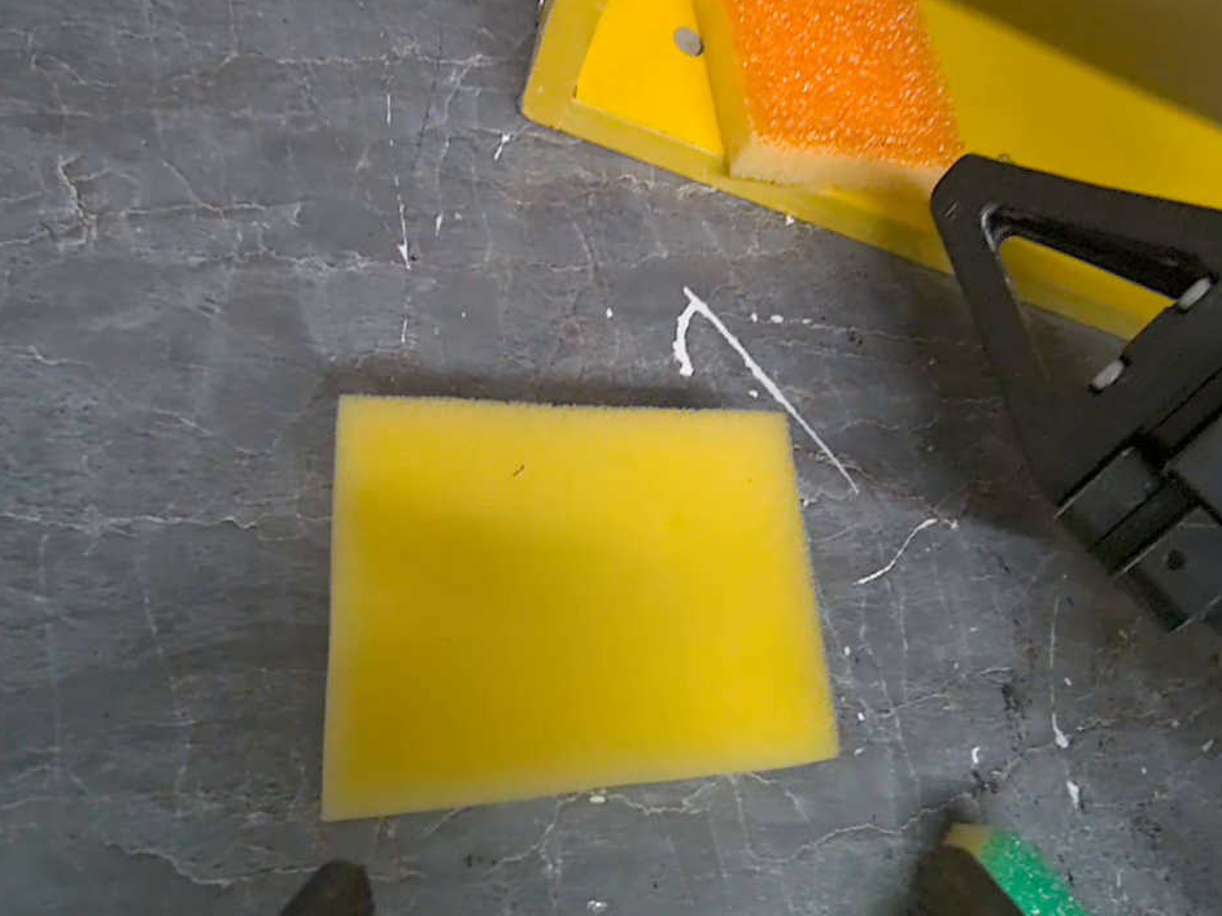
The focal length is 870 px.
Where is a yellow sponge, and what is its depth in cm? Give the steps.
Position in the image: (575, 624)
Endpoints: (331, 607), (816, 607)
Apparent size = 816 - 331 = 485 px
Actual size ≈ 9.7 cm
Depth = focal length * actual size / apparent size = 870 * 9.7 / 485 = 17.4 cm
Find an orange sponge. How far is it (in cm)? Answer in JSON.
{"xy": [825, 78], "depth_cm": 24.6}
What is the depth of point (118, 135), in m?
0.202
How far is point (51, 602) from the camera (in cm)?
16.4
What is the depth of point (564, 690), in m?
0.161
